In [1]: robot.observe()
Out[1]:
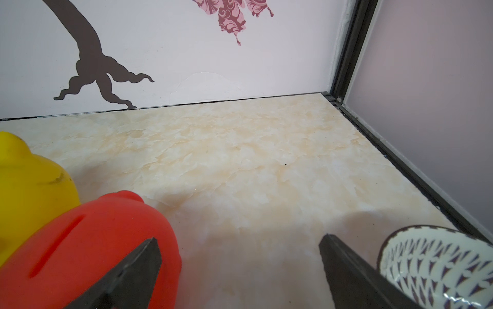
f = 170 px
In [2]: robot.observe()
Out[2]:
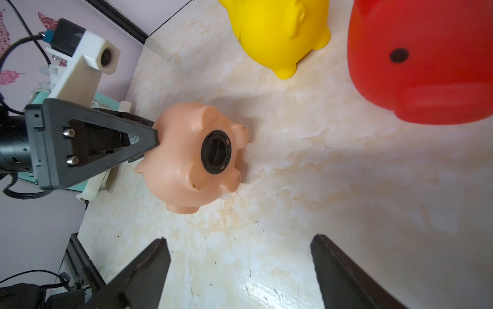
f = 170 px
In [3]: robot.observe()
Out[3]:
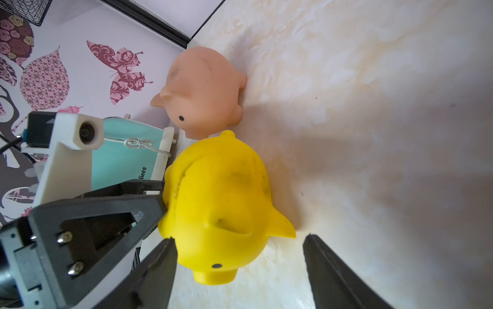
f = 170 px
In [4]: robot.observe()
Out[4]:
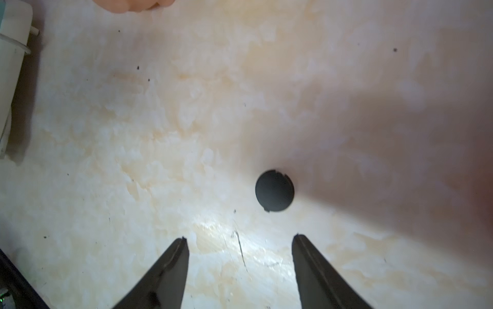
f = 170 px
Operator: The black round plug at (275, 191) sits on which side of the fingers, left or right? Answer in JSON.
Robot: {"result": "right"}
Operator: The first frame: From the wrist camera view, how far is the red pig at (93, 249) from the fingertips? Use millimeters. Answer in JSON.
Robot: {"result_mm": 81}
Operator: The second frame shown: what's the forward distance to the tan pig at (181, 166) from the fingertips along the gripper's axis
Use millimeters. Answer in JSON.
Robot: {"result_mm": 73}
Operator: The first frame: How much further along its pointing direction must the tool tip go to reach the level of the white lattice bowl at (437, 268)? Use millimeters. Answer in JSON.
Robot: {"result_mm": 13}
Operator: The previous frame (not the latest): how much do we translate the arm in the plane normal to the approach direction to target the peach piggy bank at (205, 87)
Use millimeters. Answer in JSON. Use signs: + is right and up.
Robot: {"right_mm": -45, "up_mm": 54}
